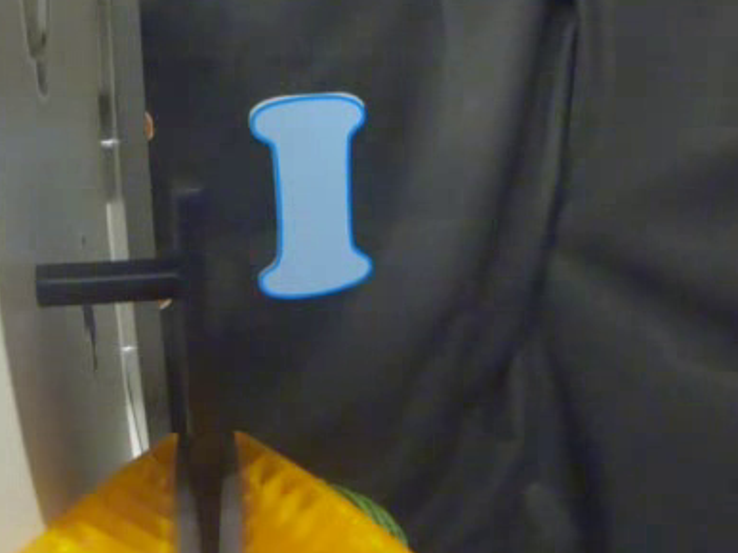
camera to the black cloth wall at (687, 248) distance pls
Answer: Somewhere near 718 millimetres.
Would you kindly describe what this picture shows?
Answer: A light blue letter I with a darker blue outline sits against dark, creased fabric, with a silver-grey panel on the left and orange gripper parts at the bottom.
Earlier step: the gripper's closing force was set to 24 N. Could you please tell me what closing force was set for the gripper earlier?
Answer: It was 24 N.
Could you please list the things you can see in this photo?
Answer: There is a light blue letter I shape, dark fabric, a silver-grey panel, a black T-shaped piece, orange gripper parts and a bit of green cord-like material.
